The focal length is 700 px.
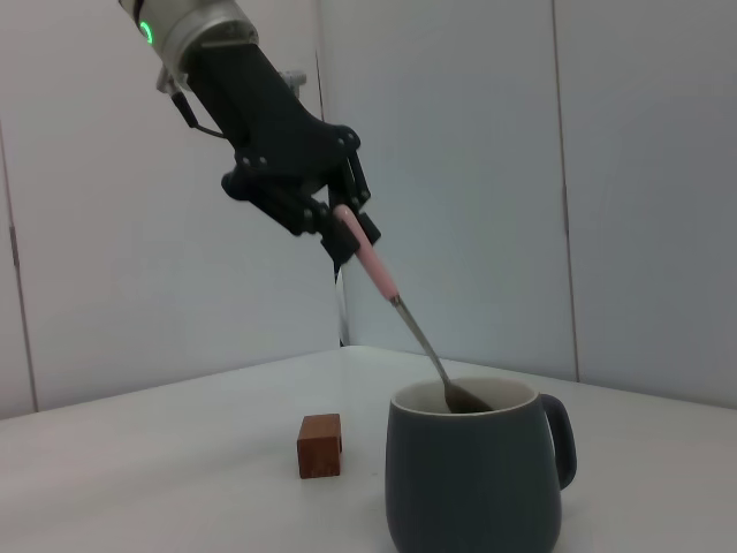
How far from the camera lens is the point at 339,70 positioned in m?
0.96

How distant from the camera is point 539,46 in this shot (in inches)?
27.29

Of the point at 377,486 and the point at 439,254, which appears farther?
the point at 439,254

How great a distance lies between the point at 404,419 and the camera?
13.09 inches

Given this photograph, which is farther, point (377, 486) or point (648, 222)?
point (648, 222)

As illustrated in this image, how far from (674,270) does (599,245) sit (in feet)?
0.25

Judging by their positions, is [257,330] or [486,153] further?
[257,330]

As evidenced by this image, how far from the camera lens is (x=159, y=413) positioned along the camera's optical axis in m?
0.73

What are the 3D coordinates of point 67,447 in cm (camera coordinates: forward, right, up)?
(63.0, -27.6, -15.1)

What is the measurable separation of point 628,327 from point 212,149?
550 mm

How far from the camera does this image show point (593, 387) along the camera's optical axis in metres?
0.69

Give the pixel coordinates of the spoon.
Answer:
(397, 307)

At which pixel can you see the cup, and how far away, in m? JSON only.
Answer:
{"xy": [475, 478], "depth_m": 0.318}

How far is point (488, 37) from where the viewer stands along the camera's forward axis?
74.3 centimetres

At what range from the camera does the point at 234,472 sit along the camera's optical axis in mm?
530

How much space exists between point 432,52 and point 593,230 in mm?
295

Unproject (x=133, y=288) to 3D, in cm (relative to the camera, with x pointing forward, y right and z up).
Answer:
(84.9, -29.4, -1.3)

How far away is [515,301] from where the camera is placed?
76.6 cm

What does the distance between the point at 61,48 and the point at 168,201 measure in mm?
204
